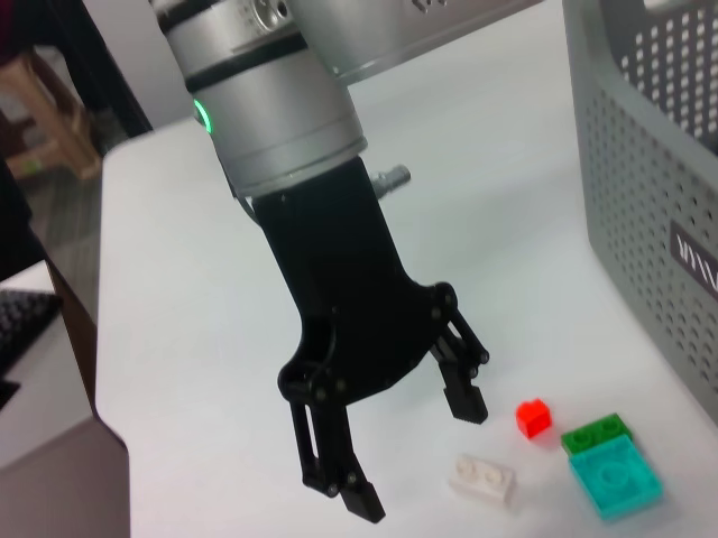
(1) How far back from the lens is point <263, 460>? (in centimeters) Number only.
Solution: 40.9
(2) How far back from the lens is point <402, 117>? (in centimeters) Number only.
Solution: 65.9
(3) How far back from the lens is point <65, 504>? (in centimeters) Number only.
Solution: 81.3
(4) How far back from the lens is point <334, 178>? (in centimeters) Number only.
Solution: 24.3
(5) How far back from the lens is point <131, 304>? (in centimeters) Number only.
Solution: 56.5
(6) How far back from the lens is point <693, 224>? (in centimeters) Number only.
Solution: 28.1
